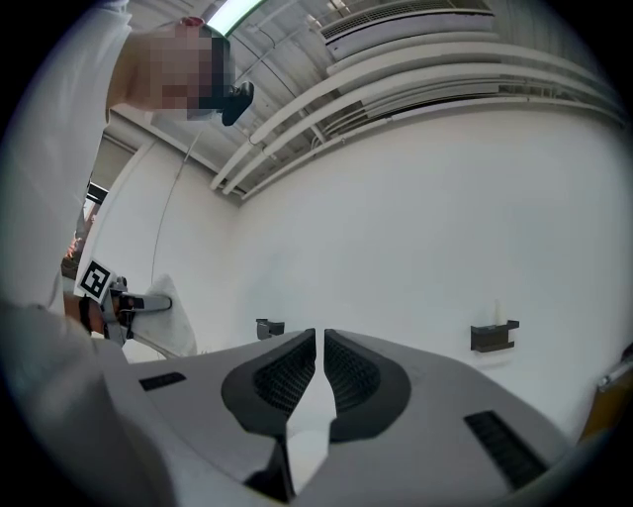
### What is the depth value of the spot at pixel <296, 269>?
~105.3 centimetres

### Do you think the spot at pixel <268, 246> or the spot at pixel <394, 196> is closer to the camera?
the spot at pixel <394, 196>

### Compute the depth of the spot at pixel <363, 119> in camera coordinates.
~108.1 centimetres

### distance from camera to the spot at pixel <333, 189>?
~111.5 centimetres

### Range to the spot at pixel <359, 243>?
~84.7 centimetres

### Could you estimate how far the spot at pixel <391, 179> is from the camera?
~85.7 centimetres

